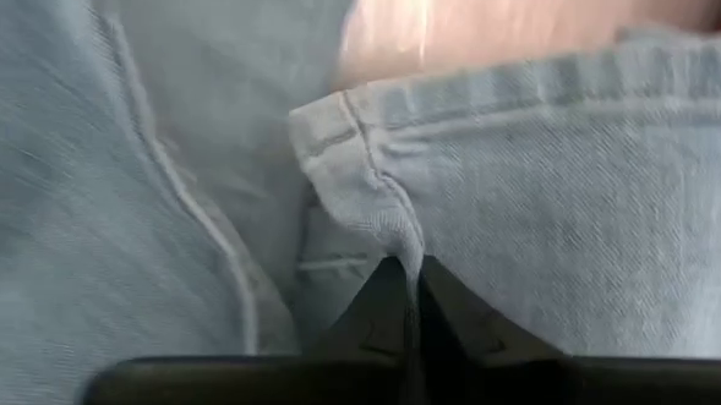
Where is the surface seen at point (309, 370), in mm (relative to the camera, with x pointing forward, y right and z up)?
(35, -5, -15)

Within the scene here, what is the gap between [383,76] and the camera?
7.13 inches

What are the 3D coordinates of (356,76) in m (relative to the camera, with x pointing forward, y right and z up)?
(0.177, -0.002, 0.056)

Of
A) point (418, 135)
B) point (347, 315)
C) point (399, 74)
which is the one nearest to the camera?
point (347, 315)

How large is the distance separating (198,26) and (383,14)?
0.077 meters

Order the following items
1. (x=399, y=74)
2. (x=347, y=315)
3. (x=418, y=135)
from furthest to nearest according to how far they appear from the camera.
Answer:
(x=399, y=74) → (x=418, y=135) → (x=347, y=315)

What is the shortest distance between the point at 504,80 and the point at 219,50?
10.5 cm

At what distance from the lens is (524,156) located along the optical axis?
5.16 inches

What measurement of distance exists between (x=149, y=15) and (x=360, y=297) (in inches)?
5.07

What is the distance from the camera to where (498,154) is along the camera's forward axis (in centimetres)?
13.2

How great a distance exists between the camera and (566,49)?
21.4cm

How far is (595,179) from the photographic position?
0.130 m

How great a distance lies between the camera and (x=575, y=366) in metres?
0.035

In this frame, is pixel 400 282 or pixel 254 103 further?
pixel 254 103

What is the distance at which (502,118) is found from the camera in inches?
5.14

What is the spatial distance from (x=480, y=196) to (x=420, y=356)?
63mm

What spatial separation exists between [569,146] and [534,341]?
0.296 ft

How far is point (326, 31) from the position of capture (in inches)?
6.62

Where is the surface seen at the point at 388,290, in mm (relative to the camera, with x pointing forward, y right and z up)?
(81, 6, -18)

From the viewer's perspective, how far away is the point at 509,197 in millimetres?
132

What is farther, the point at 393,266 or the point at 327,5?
the point at 327,5

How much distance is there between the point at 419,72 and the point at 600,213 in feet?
0.334

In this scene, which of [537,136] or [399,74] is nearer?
[537,136]
